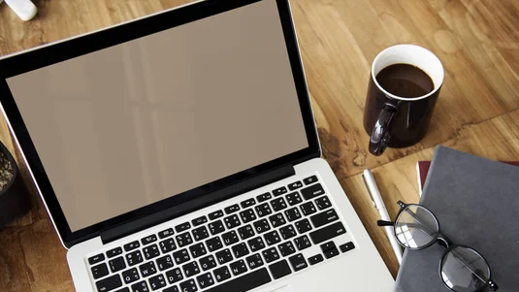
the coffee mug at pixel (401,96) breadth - 7.7 cm
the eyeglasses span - 13.7 cm
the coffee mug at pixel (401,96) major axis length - 12.9 cm
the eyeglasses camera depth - 91.2 cm
